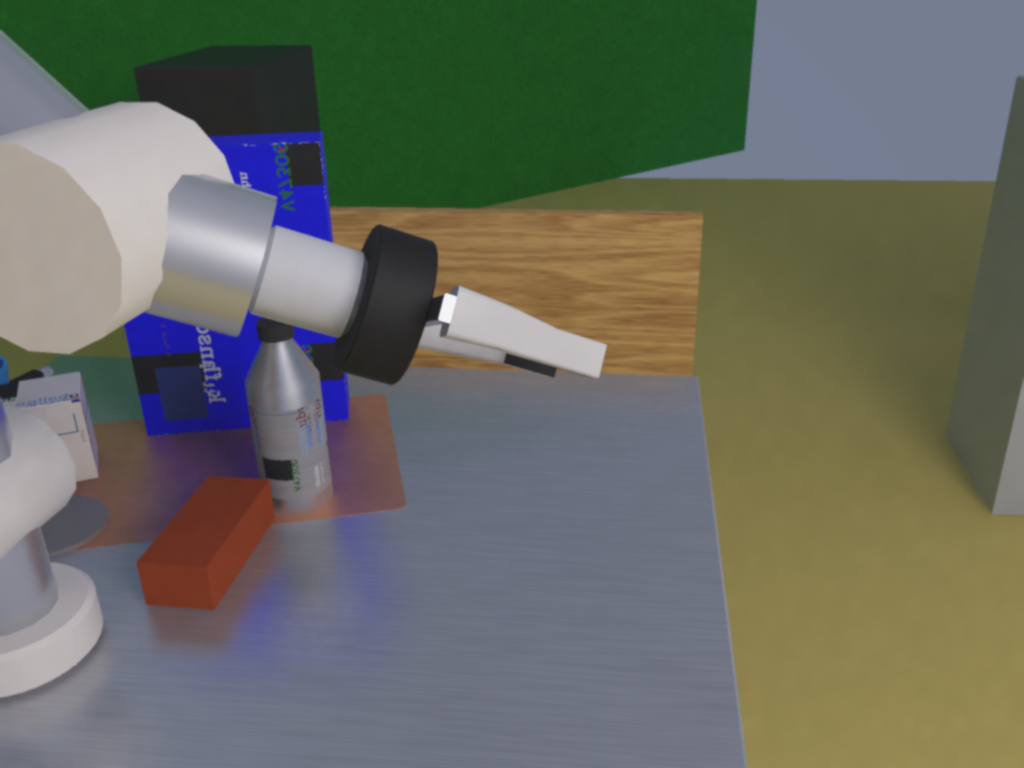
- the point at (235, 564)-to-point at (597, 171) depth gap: 4.33 m
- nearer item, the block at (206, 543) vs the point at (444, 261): the block at (206, 543)
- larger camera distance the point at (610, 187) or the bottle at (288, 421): the point at (610, 187)
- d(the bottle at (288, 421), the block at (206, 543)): 0.12 m
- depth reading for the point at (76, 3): 3.32 m
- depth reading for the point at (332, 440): 0.95 m
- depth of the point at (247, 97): 2.46 m
